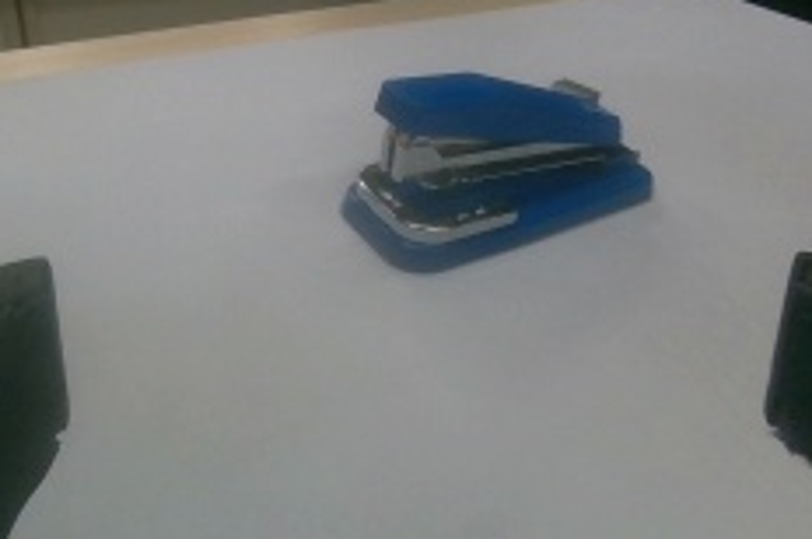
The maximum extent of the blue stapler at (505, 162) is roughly 11.3 centimeters.
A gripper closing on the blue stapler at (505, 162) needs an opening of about 6.8 centimeters.
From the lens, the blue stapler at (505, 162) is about 29.6 centimeters away.
